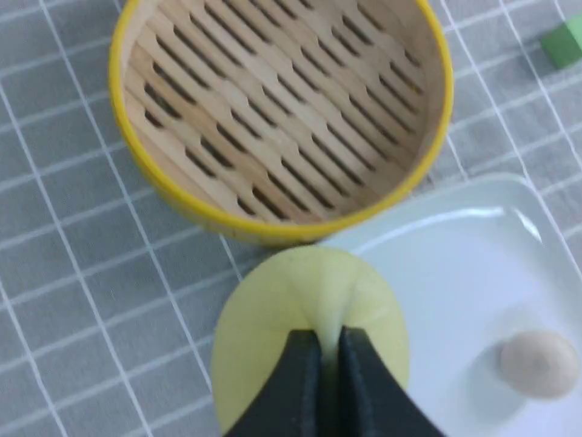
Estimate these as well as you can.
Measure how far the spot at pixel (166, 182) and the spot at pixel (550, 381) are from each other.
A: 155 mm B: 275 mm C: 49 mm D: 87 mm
B
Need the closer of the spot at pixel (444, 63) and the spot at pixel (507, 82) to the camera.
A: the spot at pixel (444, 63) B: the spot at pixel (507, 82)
A
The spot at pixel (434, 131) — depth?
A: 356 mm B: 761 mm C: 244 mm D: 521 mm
A
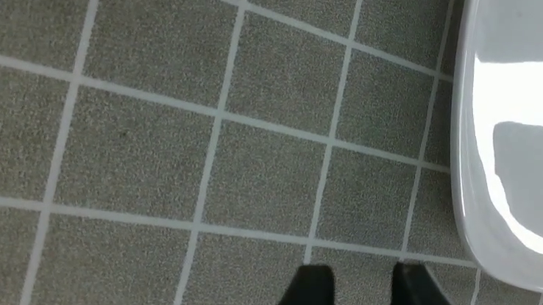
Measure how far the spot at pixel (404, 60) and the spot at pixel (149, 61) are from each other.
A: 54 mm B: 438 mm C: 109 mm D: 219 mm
C
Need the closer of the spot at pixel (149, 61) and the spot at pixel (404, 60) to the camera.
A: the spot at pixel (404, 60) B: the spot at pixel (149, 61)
B
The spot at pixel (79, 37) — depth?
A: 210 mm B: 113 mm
A
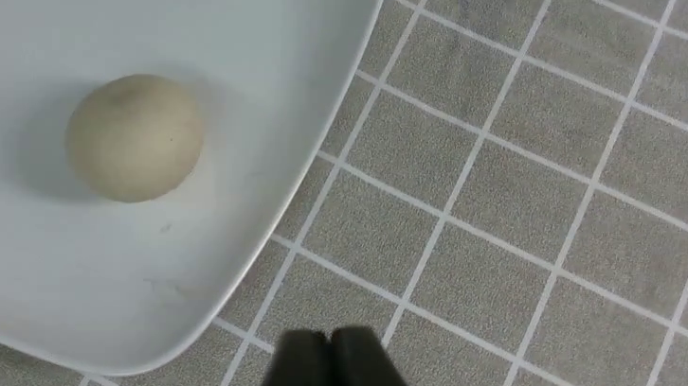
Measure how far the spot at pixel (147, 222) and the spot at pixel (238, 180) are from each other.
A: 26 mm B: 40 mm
B
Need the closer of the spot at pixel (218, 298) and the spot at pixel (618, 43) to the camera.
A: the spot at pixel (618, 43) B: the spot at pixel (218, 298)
B
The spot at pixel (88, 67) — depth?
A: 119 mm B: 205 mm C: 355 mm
C
